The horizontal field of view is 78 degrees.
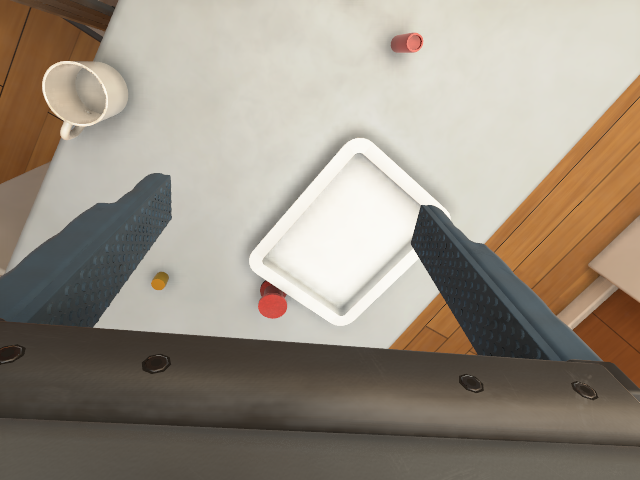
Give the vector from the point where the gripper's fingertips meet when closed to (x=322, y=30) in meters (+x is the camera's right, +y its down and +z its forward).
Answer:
(0.015, -0.290, 0.364)

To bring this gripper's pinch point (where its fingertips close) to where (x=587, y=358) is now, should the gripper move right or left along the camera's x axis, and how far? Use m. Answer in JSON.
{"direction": "right", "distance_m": 0.084}

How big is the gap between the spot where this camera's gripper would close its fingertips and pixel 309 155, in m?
0.458

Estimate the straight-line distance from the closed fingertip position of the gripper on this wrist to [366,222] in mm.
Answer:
505

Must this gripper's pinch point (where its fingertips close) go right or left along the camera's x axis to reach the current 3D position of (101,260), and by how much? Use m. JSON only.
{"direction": "left", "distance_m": 0.058}

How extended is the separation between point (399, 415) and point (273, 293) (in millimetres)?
639

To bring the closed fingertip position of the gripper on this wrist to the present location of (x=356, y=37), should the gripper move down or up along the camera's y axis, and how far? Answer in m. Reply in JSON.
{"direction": "up", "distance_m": 0.283}

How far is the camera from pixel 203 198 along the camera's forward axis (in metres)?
0.667

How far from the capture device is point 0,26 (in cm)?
118.7

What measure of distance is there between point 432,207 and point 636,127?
1734mm

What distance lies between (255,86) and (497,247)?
136.9 centimetres

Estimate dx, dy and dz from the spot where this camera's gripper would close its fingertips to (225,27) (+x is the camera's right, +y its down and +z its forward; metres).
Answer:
(-0.123, -0.289, 0.353)

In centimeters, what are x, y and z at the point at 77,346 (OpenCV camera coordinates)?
(-4.3, 1.9, 7.0)

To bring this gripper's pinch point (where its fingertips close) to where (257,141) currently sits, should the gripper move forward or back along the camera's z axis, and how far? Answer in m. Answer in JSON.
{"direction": "forward", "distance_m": 0.425}

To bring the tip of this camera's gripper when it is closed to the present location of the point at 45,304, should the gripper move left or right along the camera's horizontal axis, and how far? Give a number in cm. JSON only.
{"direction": "left", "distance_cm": 5.5}

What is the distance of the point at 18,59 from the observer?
1228 mm

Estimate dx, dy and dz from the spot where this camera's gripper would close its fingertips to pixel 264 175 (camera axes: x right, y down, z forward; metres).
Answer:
(-0.081, -0.093, 0.450)

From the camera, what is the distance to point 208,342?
0.248 feet

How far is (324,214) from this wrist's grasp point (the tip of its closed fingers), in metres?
0.485

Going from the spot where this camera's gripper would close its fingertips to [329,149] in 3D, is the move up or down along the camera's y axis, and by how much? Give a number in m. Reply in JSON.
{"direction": "up", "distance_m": 0.134}
